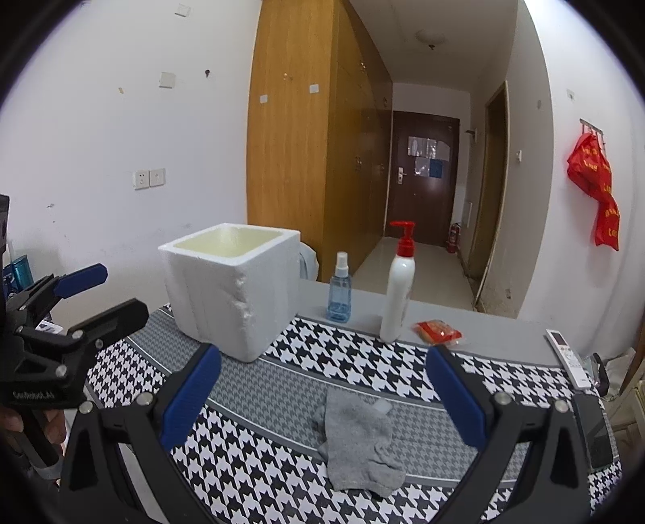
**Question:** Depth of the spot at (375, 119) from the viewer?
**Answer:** 7.3 ft

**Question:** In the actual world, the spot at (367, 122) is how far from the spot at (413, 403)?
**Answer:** 7.6 ft

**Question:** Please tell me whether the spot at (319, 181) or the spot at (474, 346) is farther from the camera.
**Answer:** The spot at (319, 181)

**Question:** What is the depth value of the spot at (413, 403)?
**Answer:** 0.9 ft

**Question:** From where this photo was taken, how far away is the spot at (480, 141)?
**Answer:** 7.1 ft

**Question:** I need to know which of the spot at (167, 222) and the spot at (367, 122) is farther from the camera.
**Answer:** The spot at (367, 122)

